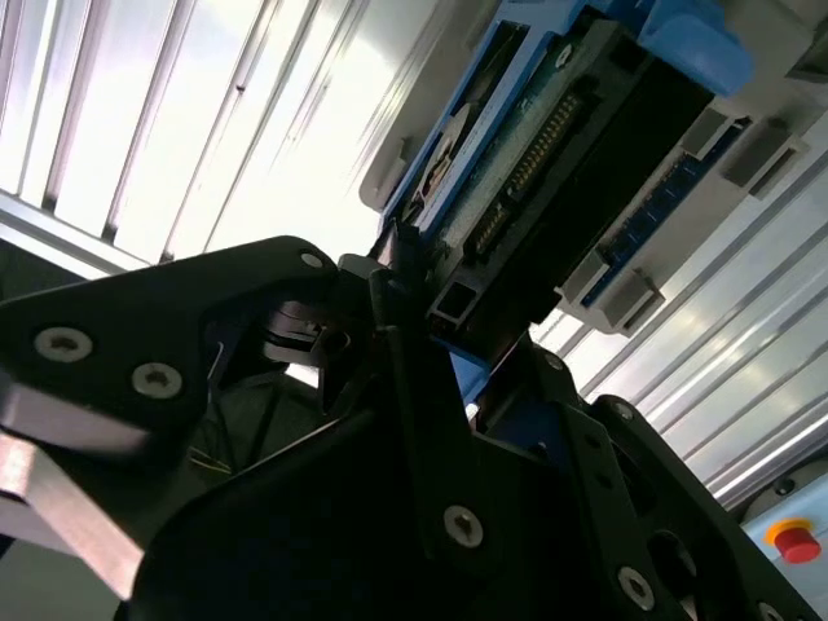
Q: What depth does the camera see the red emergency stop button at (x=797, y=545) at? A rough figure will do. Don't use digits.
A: Forty centimetres
